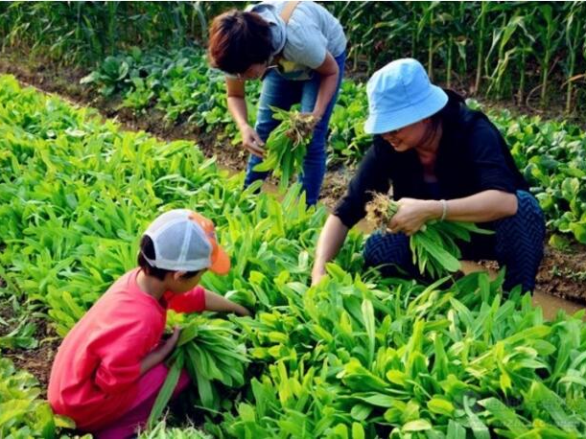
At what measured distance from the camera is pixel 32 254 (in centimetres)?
395

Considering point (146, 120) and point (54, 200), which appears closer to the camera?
point (54, 200)

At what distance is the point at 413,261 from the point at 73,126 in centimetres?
309

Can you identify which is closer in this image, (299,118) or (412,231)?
(412,231)

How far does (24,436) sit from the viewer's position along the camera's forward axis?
262cm

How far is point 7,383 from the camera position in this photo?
293 cm

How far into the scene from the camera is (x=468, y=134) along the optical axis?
316 cm

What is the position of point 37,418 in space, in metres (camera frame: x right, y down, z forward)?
(-0.85, 0.67, 2.74)

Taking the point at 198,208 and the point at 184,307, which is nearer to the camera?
the point at 184,307

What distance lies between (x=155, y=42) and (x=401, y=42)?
289 centimetres

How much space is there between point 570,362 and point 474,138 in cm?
92

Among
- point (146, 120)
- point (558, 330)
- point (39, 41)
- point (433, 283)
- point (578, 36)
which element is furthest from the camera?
point (39, 41)

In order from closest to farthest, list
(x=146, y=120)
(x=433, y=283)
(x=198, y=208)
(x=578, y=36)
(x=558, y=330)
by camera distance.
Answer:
(x=558, y=330)
(x=433, y=283)
(x=198, y=208)
(x=578, y=36)
(x=146, y=120)

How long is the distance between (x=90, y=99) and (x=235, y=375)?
230 inches

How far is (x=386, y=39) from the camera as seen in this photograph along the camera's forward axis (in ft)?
24.6

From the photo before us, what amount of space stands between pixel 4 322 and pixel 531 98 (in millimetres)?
4964

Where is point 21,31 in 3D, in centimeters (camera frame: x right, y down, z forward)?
(-311, -216, 936)

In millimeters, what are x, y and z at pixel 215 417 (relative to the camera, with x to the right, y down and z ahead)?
(-283, 722, 2989)

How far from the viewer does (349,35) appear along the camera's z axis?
779 centimetres

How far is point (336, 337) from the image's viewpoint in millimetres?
2930

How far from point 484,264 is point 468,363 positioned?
7.21 ft

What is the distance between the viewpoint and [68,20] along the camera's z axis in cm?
887

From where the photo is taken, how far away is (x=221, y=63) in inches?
140
